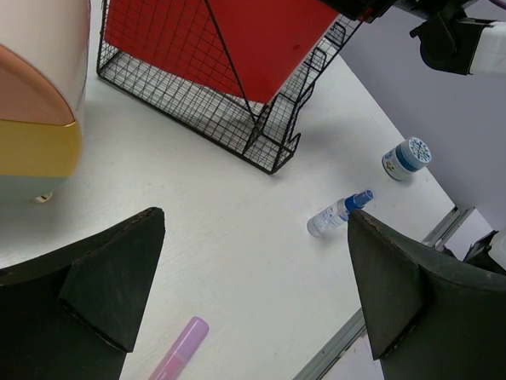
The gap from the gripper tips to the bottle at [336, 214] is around 0.343m.
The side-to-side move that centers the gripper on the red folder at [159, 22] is 0.124m left.
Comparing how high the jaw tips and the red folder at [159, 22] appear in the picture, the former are lower.
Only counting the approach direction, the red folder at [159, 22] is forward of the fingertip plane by 0.311m.
